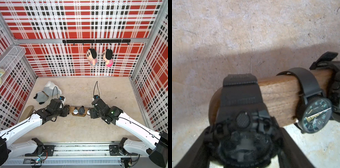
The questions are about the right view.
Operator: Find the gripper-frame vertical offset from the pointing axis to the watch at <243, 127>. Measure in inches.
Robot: Approximately 1.2 in up.
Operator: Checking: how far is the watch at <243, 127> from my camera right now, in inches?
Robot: Looks like 2.6 in.
